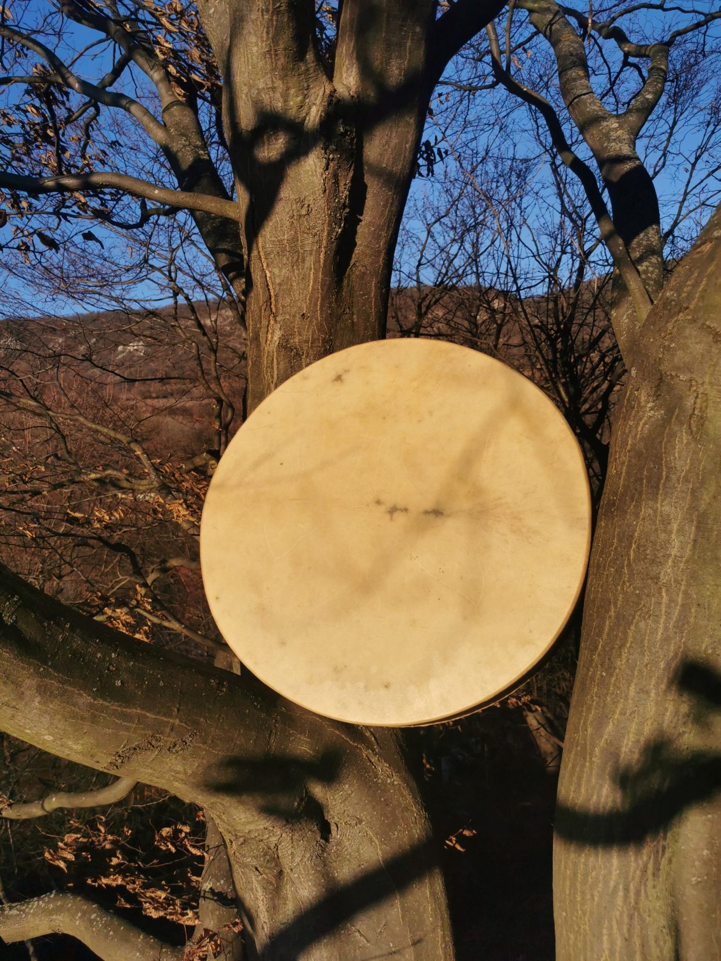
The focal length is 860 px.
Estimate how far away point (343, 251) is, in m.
1.311
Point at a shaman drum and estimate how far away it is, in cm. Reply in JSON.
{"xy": [396, 531], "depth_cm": 108.1}
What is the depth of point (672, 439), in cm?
105.7
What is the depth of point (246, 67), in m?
1.265
